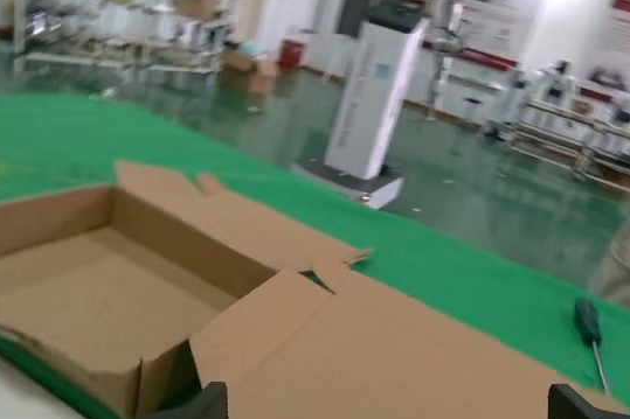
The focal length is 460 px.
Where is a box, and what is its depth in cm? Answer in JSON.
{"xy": [246, 74], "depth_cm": 551.7}
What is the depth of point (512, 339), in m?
0.558
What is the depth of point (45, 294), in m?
0.400
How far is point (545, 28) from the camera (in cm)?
595.4
